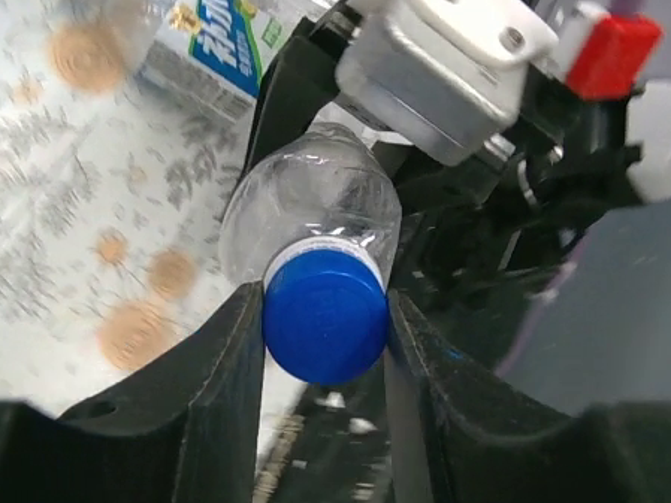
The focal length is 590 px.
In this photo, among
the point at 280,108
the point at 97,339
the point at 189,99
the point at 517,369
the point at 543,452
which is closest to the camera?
the point at 543,452

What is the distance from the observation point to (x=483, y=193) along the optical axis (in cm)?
20.8

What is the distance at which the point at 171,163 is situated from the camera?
14.53 inches

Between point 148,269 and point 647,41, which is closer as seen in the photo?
point 647,41

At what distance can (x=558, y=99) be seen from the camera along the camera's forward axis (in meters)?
0.150

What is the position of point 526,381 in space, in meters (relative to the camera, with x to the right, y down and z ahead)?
(0.162, 0.110, 0.501)

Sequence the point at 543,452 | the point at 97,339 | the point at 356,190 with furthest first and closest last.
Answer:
the point at 97,339, the point at 356,190, the point at 543,452

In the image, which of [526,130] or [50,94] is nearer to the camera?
[526,130]

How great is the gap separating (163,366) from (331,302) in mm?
47

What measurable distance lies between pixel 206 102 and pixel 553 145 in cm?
25.0

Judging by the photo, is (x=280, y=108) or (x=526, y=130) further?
(x=280, y=108)

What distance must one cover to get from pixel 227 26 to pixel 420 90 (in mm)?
227

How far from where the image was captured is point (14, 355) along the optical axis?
0.308 meters

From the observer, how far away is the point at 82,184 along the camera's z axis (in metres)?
0.339

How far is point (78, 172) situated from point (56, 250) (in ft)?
0.156

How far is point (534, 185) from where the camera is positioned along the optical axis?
0.416m

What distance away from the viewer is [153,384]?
0.085 meters

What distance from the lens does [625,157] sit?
0.364 m

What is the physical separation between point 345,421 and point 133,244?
0.186 meters

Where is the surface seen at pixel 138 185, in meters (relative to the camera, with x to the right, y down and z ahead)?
(-0.121, -0.040, 0.356)

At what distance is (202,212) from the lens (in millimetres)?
374

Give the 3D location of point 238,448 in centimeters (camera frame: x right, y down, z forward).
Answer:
(-1.7, 3.5, 10.4)

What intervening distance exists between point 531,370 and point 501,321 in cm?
5.3
